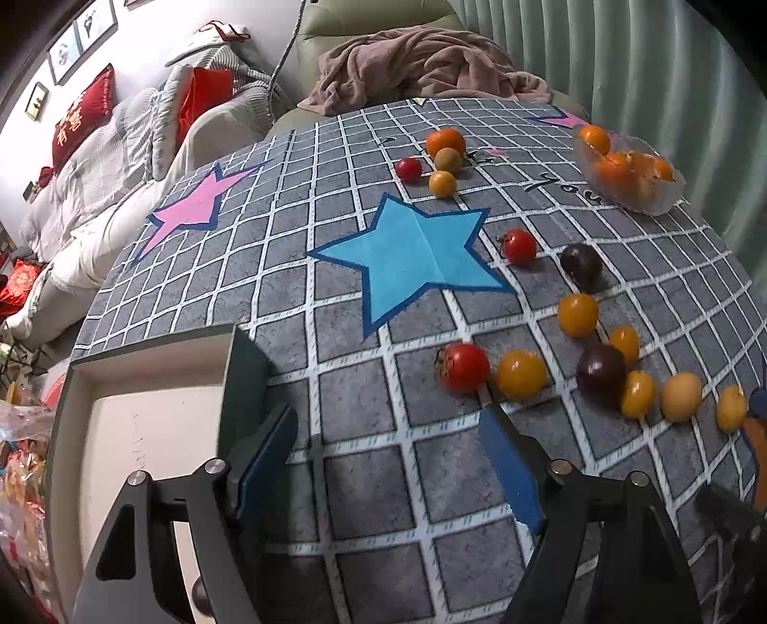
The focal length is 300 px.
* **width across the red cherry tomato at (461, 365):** 22 millimetres
